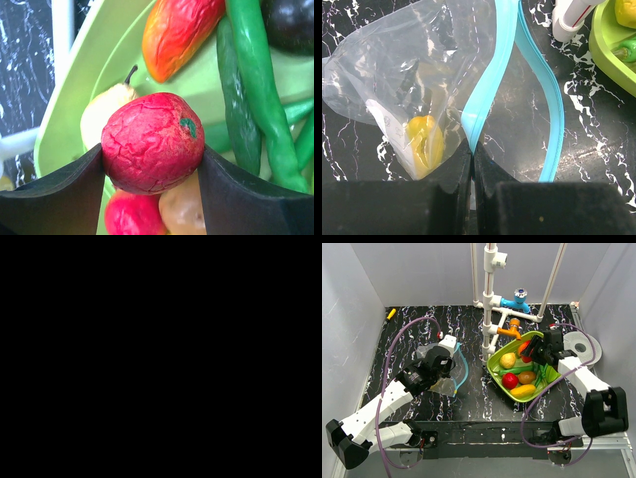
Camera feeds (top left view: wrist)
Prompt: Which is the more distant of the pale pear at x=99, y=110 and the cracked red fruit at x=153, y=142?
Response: That would be the pale pear.

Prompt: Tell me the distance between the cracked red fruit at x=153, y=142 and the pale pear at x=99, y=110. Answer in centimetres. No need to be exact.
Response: 11cm

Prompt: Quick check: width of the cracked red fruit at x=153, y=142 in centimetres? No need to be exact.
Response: roughly 6cm

